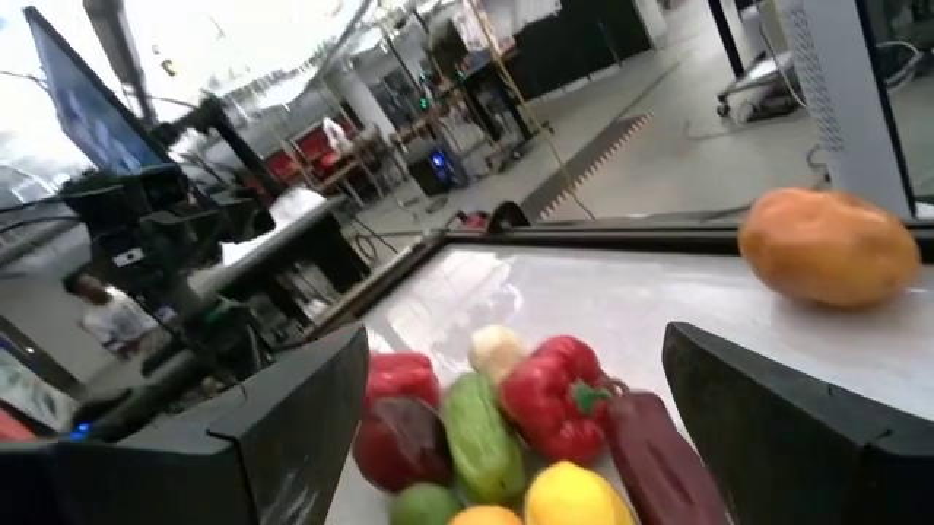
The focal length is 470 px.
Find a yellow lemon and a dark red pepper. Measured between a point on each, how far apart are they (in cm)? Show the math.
Yellow lemon: pixel (572, 498), depth ~ 22.2 cm
Dark red pepper: pixel (546, 388), depth ~ 28.7 cm
Offset in the image plane ~ 3.6 cm
Depth offset = 28.7 - 22.2 = 6.5 cm
Distance = sqrt(offset in the image plane**2 + depth offset**2) = sqrt(3.6**2 + 6.5**2) = 7.4 cm
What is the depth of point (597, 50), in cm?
560.7
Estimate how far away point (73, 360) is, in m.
4.196
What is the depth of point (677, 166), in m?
2.824
